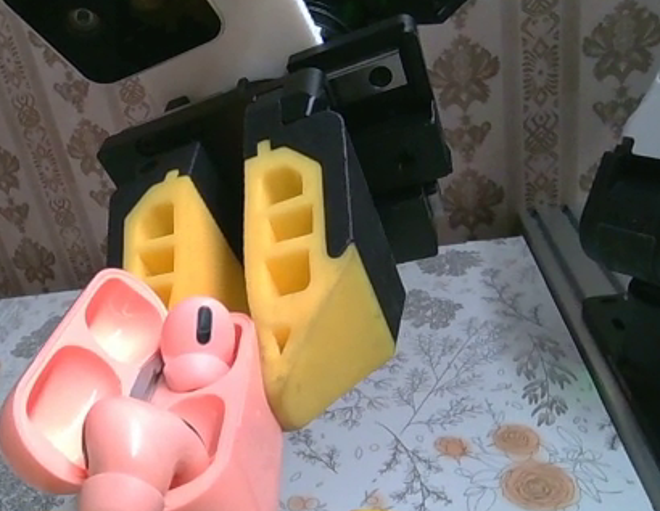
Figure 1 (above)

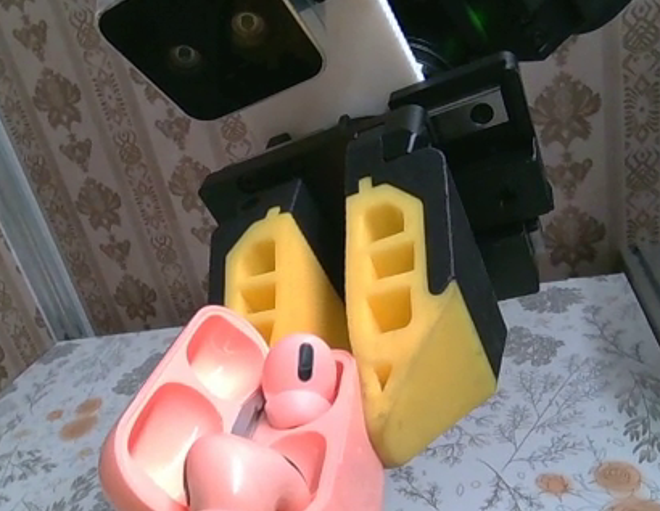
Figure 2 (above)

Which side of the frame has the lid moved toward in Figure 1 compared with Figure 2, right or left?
left
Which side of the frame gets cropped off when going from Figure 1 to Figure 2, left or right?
right
